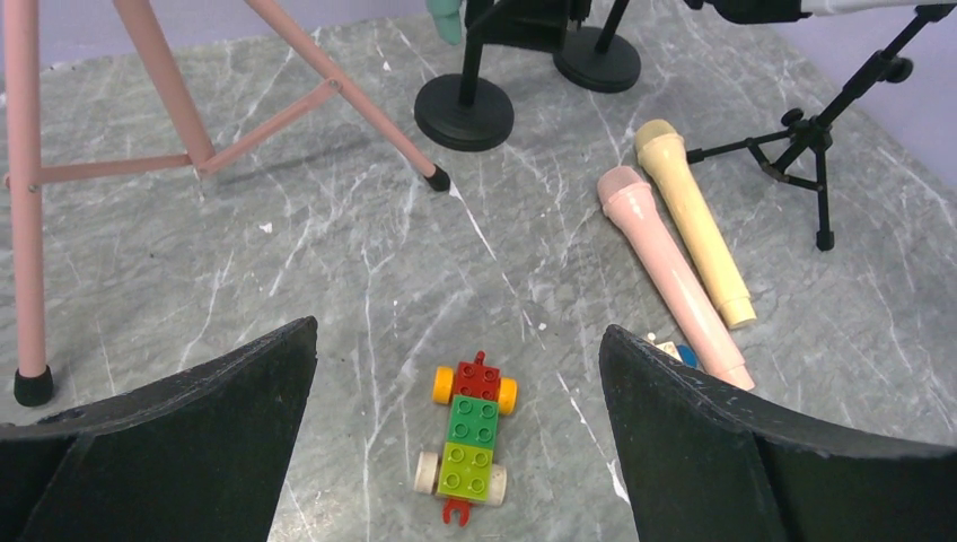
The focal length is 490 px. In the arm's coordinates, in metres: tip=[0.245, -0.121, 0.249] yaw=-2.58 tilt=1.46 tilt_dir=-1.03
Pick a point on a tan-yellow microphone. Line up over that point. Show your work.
Tan-yellow microphone: pixel (659, 143)
Spot straight below the gripper: (419, 469)
Error right in the image ≈ 0.225 m
Error up in the image ≈ 0.323 m
Image right, in the arm's axes = (cos(yaw), sin(yaw)) = (cos(-2.58), sin(-2.58)) = (-0.846, -0.533)
Image up, in the arm's axes = (-sin(yaw), cos(yaw)) = (0.533, -0.846)
Move = error right × image right + error up × image up = 0.225 × (-0.846, -0.533) + 0.323 × (0.533, -0.846) = (-0.018, -0.393) m
Goal = tip + move = (0.245, -0.121) + (-0.018, -0.393) = (0.227, -0.514) m
Length of the move = √((-0.018)² + (-0.393)²) = 0.393 m
Lined up to begin with (within 0.02 m)? 0.393 ≥ 0.02, so no
